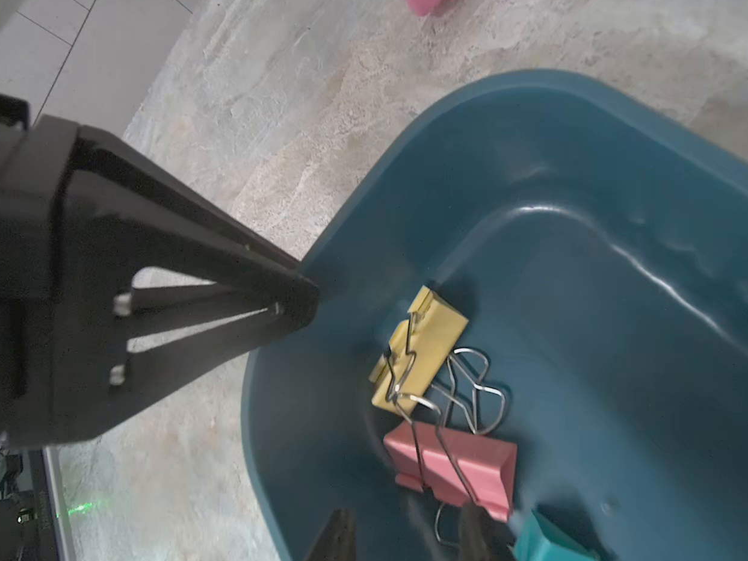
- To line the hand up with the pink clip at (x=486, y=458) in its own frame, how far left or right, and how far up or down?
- It's 2.9 cm to the right and 3.0 cm down.
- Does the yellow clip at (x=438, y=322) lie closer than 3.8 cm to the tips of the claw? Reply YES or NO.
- NO
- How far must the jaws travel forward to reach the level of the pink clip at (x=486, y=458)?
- Roughly 4.7 cm.
